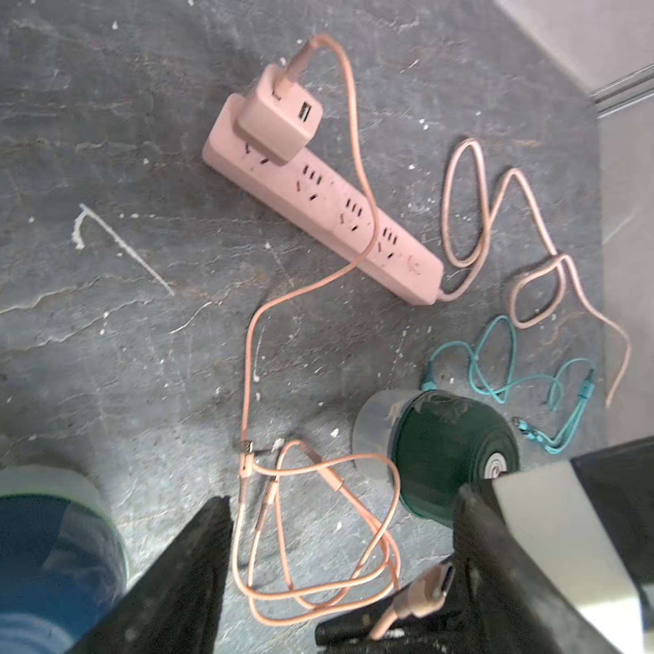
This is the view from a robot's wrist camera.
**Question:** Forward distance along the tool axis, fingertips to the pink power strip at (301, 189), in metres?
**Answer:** 0.215 m.

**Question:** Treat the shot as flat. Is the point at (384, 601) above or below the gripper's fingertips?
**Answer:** Below.

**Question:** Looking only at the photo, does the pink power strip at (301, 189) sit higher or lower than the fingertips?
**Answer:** Higher.

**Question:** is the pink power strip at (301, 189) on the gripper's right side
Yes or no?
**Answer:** No.

